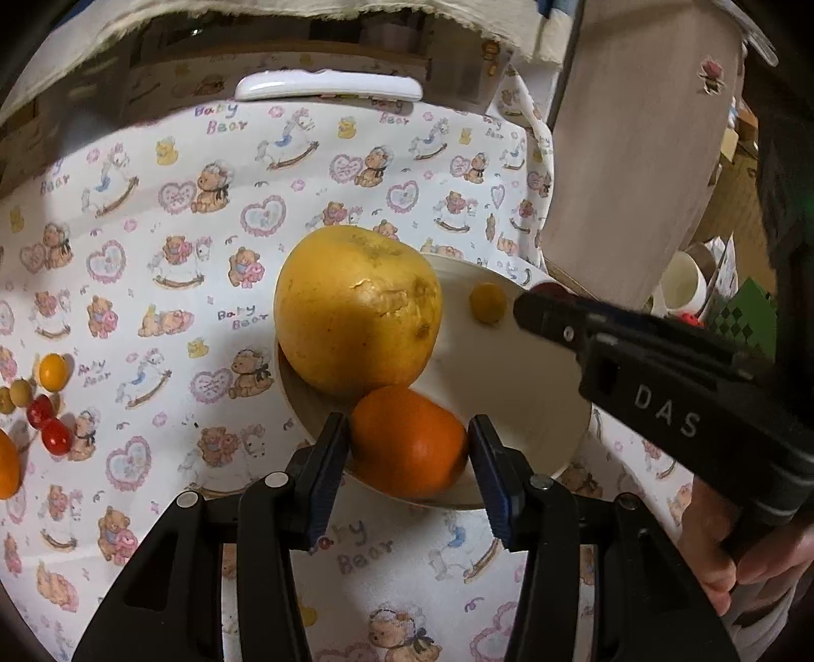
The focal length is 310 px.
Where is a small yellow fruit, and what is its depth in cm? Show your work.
Location: (486, 304)
Edge pixels: (488, 282), (488, 326)
Apparent span = 326 - 282 = 44 px
Actual span ~ 3.2 cm
Depth = focal length * actual span / apparent span = 310 * 3.2 / 44 = 22.5 cm
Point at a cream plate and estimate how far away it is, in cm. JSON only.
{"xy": [514, 377], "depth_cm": 20.0}
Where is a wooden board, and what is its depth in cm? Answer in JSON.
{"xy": [636, 152], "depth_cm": 21.9}
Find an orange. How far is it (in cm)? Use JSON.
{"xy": [407, 440], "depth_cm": 9.5}
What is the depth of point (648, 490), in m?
0.156
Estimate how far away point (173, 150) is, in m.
0.128
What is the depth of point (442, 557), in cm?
11.8
